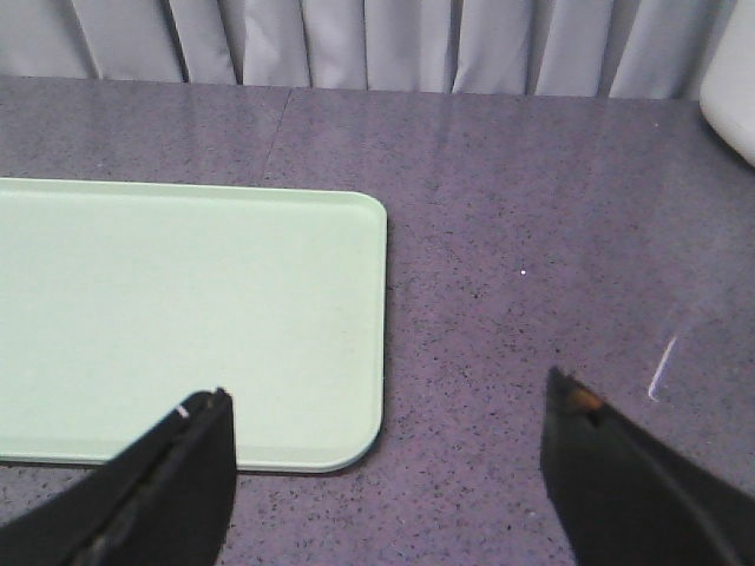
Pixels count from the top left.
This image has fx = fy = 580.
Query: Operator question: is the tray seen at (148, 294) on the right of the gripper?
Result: No.
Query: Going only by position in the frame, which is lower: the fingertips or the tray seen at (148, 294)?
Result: The fingertips.
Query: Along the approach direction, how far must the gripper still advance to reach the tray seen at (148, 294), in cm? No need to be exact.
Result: About 29 centimetres.
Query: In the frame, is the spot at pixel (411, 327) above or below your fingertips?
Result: Above.
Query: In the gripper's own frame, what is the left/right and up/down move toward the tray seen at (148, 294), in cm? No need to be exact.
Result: Left: 17 centimetres, down: 9 centimetres.
